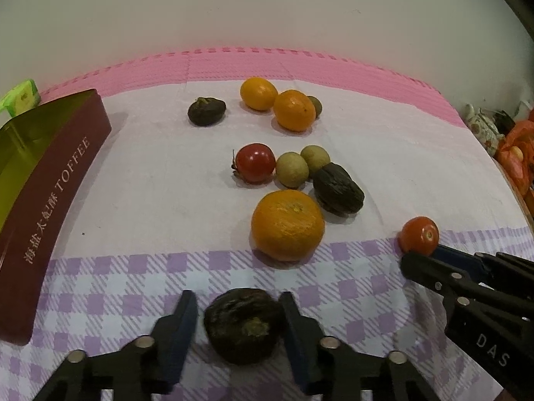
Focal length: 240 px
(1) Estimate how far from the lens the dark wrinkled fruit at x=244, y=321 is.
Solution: ~9.7cm
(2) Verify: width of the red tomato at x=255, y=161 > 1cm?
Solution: Yes
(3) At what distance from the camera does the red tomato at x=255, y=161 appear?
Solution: ~15.3cm
